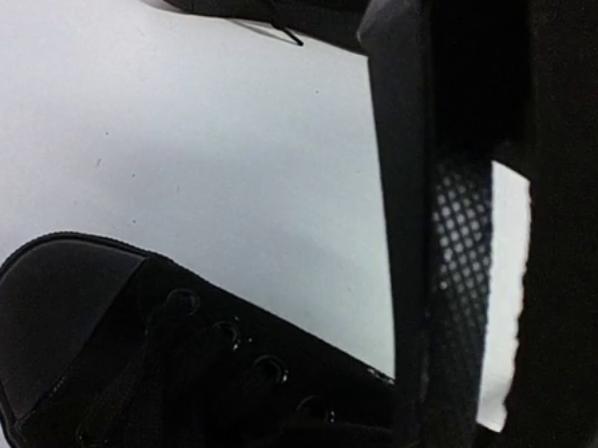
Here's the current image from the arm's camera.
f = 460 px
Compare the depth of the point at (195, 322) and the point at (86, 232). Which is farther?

The point at (86, 232)

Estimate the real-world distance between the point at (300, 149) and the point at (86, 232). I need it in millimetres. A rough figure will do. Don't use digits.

One hundred sixteen millimetres

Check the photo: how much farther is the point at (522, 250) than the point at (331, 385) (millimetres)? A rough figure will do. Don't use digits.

Ninety-four millimetres

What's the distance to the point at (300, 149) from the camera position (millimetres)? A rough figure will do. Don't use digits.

Two hundred thirty-seven millimetres

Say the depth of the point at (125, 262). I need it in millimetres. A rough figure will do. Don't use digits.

One hundred thirty-eight millimetres

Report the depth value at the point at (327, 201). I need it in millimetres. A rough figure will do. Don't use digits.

Two hundred fifteen millimetres

